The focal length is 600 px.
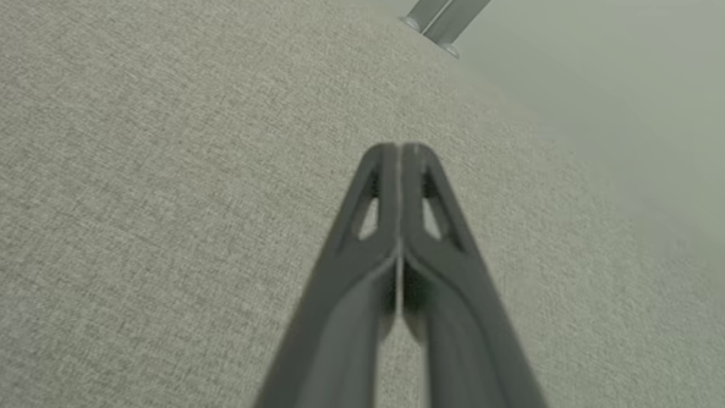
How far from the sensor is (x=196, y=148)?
24.3 cm

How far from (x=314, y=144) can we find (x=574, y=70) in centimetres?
63.5

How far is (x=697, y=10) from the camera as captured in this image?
2.391 feet

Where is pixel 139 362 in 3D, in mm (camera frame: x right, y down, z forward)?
(-67, 48, 189)

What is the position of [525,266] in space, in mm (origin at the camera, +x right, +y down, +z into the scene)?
(87, 33, 318)

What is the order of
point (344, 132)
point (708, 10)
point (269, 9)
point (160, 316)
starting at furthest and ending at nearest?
point (708, 10) > point (269, 9) > point (344, 132) > point (160, 316)

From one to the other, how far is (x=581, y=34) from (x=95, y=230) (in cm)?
72.7

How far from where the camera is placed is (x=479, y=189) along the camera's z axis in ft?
1.115

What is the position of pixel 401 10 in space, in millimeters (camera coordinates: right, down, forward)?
(54, -262, 777)

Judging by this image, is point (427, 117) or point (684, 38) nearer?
point (427, 117)

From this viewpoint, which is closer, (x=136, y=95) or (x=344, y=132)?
(x=136, y=95)

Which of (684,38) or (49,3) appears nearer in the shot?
(49,3)

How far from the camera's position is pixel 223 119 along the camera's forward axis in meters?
0.262

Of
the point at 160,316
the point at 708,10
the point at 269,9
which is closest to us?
the point at 160,316

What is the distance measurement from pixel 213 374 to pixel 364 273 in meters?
0.136

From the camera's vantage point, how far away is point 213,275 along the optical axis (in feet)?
0.711

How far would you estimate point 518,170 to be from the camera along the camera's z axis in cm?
38.4

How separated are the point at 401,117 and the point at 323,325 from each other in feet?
0.911

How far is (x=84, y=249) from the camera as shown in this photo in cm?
19.7

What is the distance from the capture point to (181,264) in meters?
0.212

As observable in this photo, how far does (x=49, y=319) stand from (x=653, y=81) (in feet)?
2.709

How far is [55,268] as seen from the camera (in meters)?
0.189
